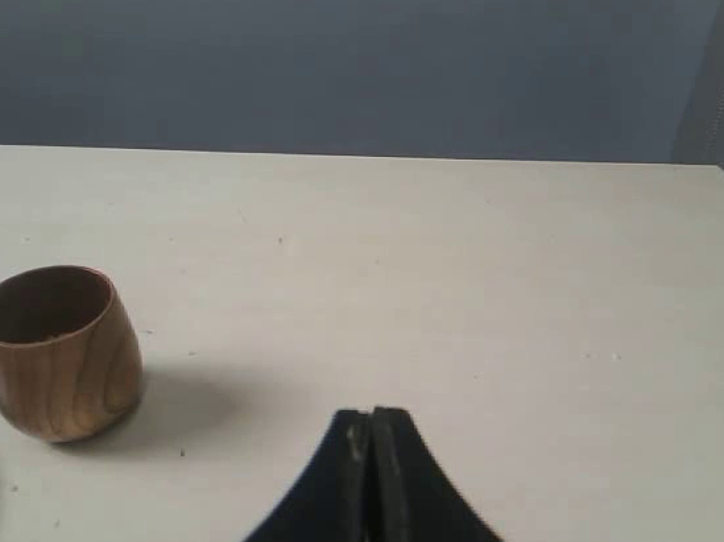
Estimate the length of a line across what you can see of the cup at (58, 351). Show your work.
Real size ≈ 9.4 cm
Edges: (31, 270), (86, 436)
Apparent size = sqrt((86 - 31)^2 + (436 - 270)^2) = 175 px
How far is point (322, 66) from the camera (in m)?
0.876
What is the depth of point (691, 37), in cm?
88.0
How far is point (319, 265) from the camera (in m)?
0.510
